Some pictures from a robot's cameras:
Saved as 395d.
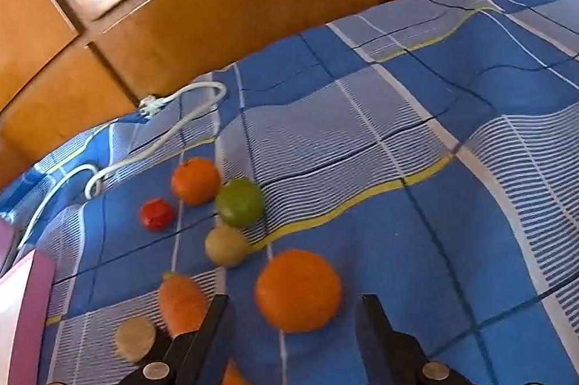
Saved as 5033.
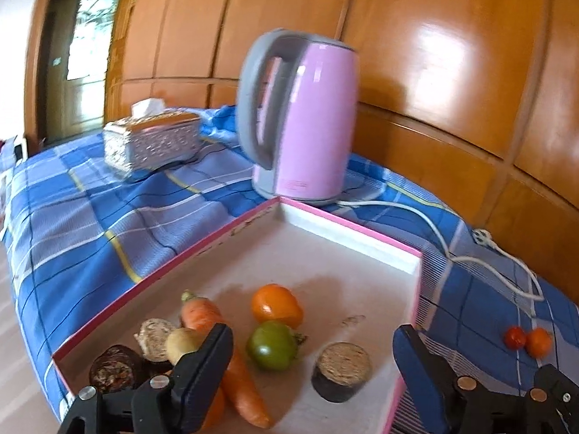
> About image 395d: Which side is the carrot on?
left
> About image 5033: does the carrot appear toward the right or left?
left
